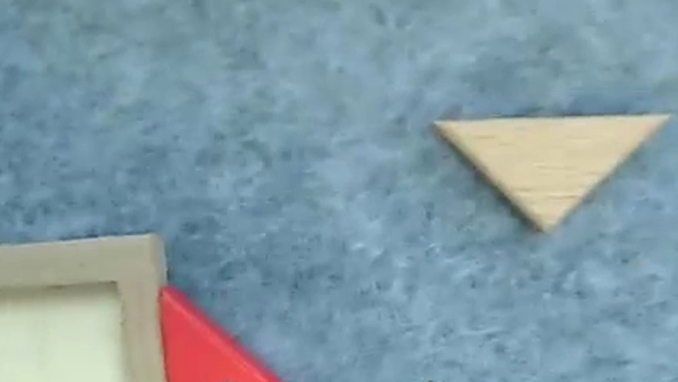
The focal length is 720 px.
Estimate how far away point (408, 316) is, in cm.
17.0
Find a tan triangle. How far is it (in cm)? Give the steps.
Position in the image: (546, 161)
Edge pixels: (552, 119), (554, 227)
Span in the image = sqrt((554 - 552)^2 + (227 - 119)^2) = 108 px
Real span ≈ 2.3 cm
Distance from the camera = focal length * real span / span in the image = 720 * 2.3 / 108 = 15.3 cm
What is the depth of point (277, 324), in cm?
17.5
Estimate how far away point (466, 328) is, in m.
0.169
